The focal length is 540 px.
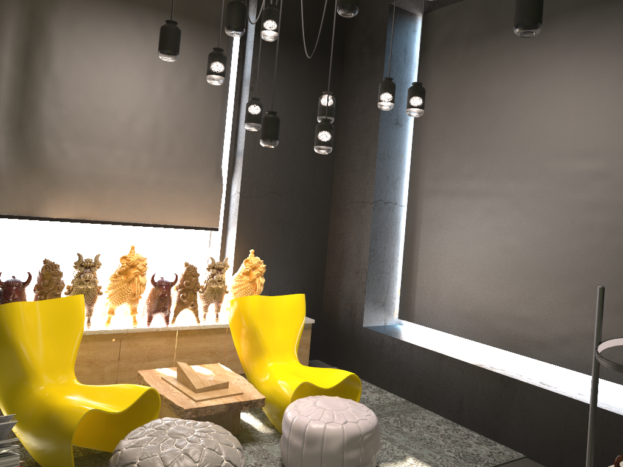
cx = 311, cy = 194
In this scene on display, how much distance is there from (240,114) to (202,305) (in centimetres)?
192

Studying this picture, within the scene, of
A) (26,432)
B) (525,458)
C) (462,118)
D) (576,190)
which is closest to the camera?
(26,432)

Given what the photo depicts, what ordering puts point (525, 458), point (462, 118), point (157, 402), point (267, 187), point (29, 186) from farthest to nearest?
point (267, 187) → point (462, 118) → point (29, 186) → point (525, 458) → point (157, 402)

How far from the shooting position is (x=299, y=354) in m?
5.16

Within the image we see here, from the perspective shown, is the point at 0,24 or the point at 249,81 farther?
the point at 249,81

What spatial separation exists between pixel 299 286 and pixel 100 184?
7.26 feet

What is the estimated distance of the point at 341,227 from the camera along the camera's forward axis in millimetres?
5657

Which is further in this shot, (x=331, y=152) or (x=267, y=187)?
(x=331, y=152)

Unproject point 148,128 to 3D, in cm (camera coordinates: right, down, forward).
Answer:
(-149, -60, 492)

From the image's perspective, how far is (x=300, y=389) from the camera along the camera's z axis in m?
4.24

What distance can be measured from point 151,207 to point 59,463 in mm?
2526

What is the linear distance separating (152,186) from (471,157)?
292 centimetres

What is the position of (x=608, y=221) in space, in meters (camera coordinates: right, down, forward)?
(2.11, 0.19, 3.83)

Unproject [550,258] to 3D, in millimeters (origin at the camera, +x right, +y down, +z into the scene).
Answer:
(1848, 496, 4154)

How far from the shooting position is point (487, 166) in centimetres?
472

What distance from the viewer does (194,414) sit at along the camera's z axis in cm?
328

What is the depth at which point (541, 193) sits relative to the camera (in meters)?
4.27

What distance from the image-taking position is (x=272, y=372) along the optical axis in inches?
155

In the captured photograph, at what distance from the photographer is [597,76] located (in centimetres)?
399

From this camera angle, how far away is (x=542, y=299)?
4178 millimetres

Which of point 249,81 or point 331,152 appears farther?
point 331,152

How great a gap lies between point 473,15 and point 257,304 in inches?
129

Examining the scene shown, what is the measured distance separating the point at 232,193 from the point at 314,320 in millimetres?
1628
